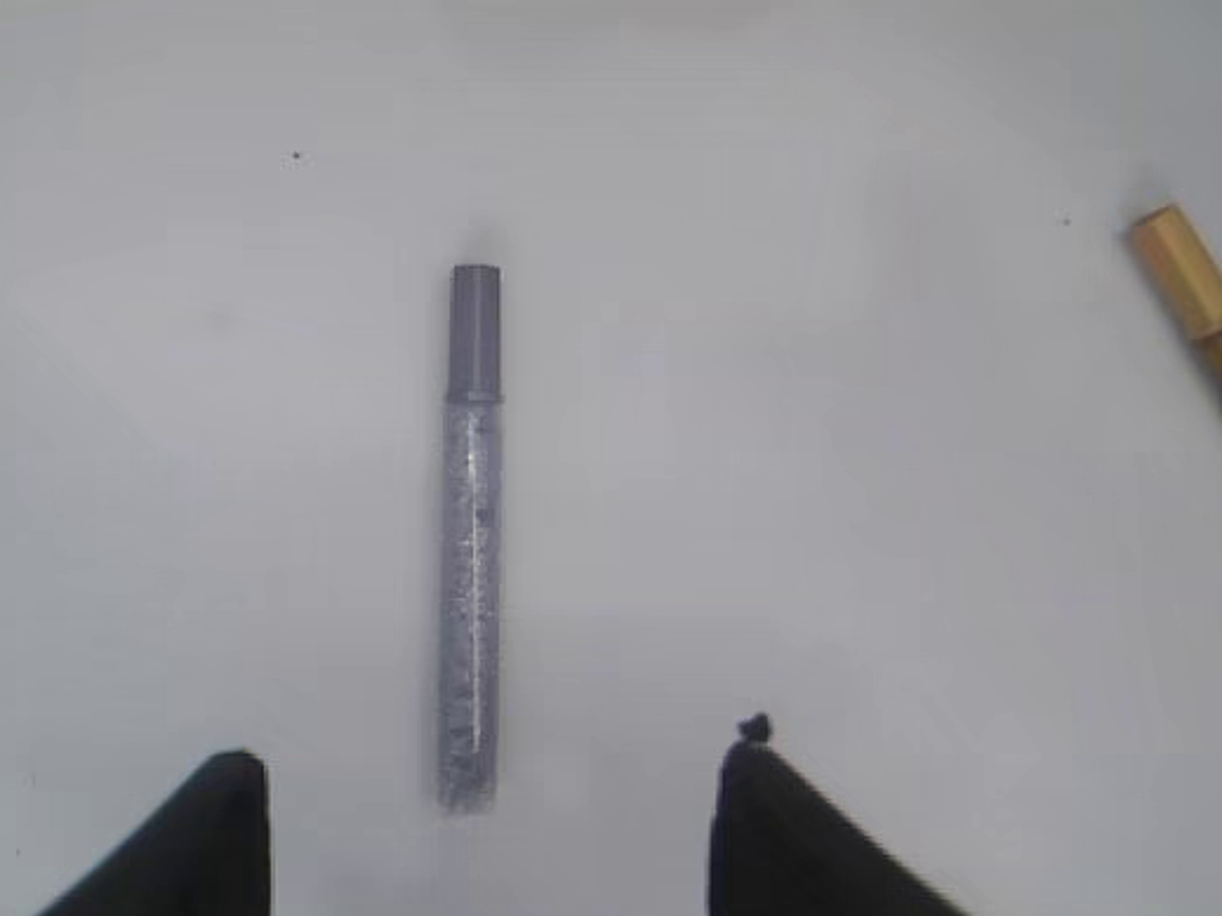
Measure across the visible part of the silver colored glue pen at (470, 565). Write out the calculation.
True span ≈ 12.7 cm
Edges: (467, 811), (474, 267)
Span in the image = √((474 - 467)² + (811 - 267)²) = 544 px
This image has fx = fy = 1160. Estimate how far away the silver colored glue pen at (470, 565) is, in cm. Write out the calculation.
Depth = focal length × true span / span in the image = 1160 × 12.7 / 544 = 27.1 cm
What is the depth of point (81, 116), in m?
0.27
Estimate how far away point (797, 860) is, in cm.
9.4
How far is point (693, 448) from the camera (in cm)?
28.4
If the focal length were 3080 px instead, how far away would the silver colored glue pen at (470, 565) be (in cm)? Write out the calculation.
Depth = focal length × true span / span in the image = 3080 × 12.7 / 544 = 71.9 cm
